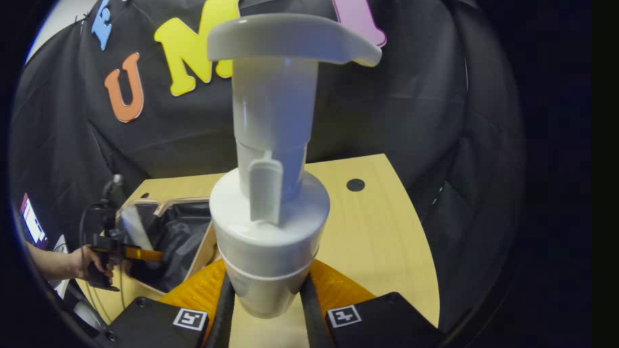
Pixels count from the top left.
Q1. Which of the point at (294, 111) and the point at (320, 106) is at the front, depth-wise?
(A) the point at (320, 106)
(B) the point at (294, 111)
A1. (B) the point at (294, 111)

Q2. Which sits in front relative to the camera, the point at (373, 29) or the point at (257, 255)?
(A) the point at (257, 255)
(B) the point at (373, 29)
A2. (A) the point at (257, 255)

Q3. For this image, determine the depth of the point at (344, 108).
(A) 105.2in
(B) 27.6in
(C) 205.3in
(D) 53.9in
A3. (B) 27.6in

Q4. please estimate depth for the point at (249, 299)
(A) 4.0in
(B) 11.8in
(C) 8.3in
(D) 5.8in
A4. (A) 4.0in

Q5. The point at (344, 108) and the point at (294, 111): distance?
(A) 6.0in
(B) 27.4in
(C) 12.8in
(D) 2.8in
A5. (B) 27.4in

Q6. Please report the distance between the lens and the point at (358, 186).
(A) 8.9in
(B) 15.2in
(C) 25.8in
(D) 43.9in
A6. (C) 25.8in

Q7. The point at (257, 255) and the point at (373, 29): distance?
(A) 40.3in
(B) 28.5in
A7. (B) 28.5in

